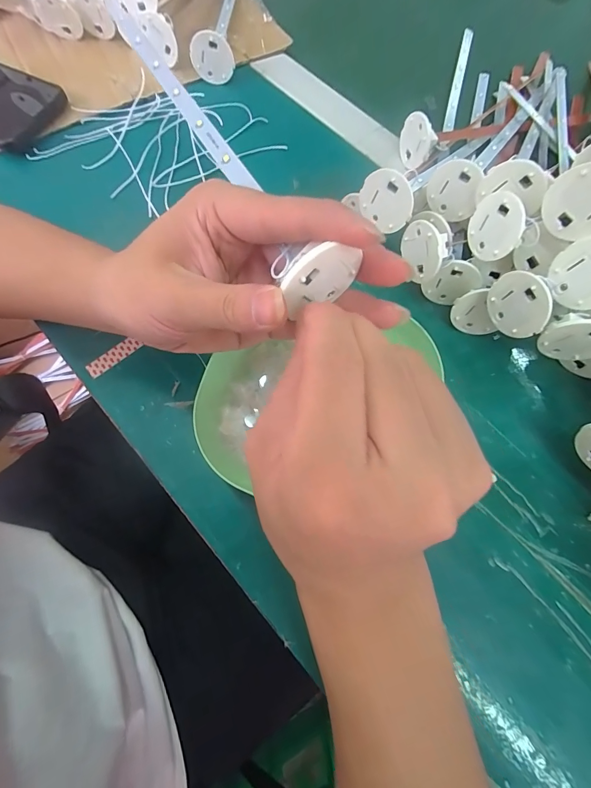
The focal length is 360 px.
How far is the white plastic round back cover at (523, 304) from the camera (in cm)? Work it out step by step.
Endpoints: (519, 270), (519, 338)
True span ≈ 4.1 cm
Apparent span = 338 − 270 = 68 px
Depth = focal length × true span ÷ apparent span = 360 × 4.1 ÷ 68 = 21.7 cm
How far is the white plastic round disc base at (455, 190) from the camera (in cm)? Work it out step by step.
Endpoints: (454, 158), (454, 222)
True span ≈ 4.4 cm
Apparent span = 222 − 158 = 64 px
Depth = focal length × true span ÷ apparent span = 360 × 4.4 ÷ 64 = 24.8 cm
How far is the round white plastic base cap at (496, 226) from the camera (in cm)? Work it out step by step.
Endpoints: (497, 191), (497, 260)
True span ≈ 4.4 cm
Apparent span = 260 − 191 = 69 px
Depth = focal length × true span ÷ apparent span = 360 × 4.4 ÷ 69 = 23.0 cm
